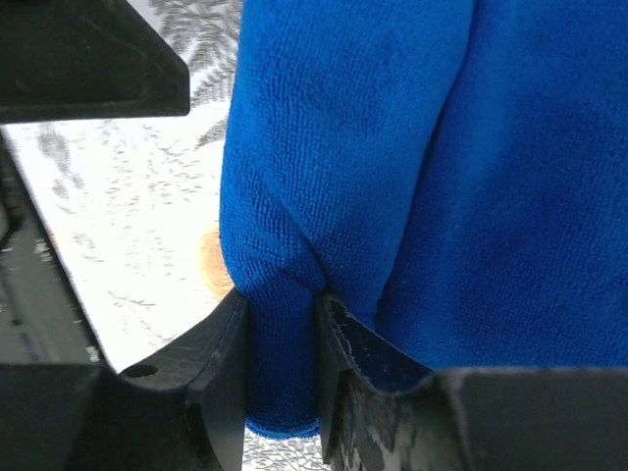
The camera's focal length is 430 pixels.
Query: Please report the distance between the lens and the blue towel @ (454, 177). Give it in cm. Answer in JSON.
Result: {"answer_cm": 13.2}
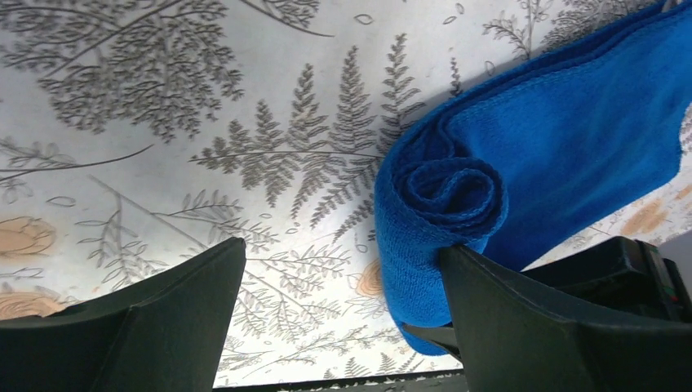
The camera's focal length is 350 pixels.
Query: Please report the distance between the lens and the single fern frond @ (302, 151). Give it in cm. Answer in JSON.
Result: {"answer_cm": 14.3}
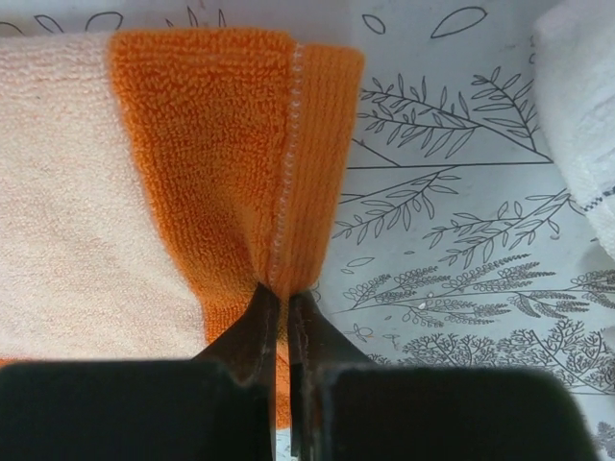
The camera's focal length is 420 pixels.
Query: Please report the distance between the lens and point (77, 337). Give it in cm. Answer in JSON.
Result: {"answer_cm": 16.3}
